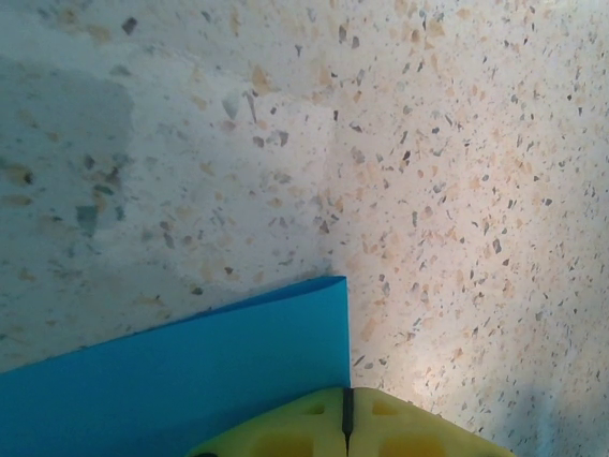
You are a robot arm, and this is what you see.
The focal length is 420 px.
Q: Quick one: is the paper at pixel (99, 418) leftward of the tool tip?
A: Yes
